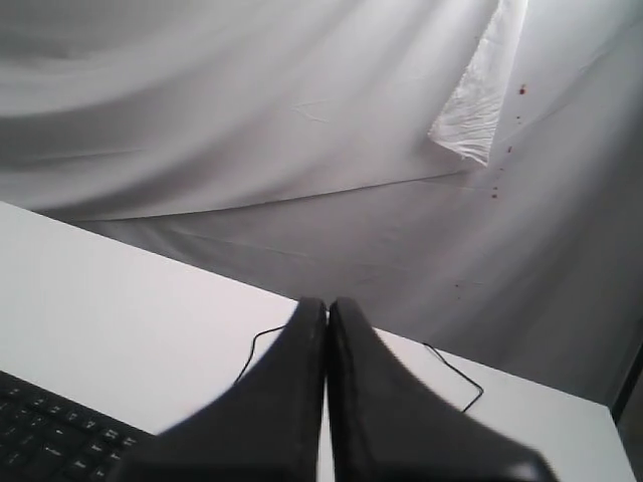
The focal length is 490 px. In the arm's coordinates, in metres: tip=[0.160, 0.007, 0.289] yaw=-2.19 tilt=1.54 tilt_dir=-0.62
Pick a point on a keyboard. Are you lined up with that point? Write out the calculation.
Keyboard: at (54, 439)
Spot straight below the gripper: below the image
Error right in the image ~ -0.175 m
Error up in the image ~ 0.233 m
Image right, in the arm's axes = (cos(yaw), sin(yaw)) = (cos(-2.19), sin(-2.19)) = (-0.580, -0.814)
Image up, in the arm's axes = (-sin(yaw), cos(yaw)) = (0.814, -0.580)
Move = error right * image right + error up * image up = -0.175 * (-0.580, -0.814) + 0.233 * (0.814, -0.580) = (0.291, 0.007) m
Target = tip + move = (0.160, 0.007) + (0.291, 0.007) = (0.451, 0.014) m
Distance to move = sqrt(0.291**2 + 0.007**2) = 0.291 m
Lined up (within 0.02 m)? 0.291 >= 0.02, so no
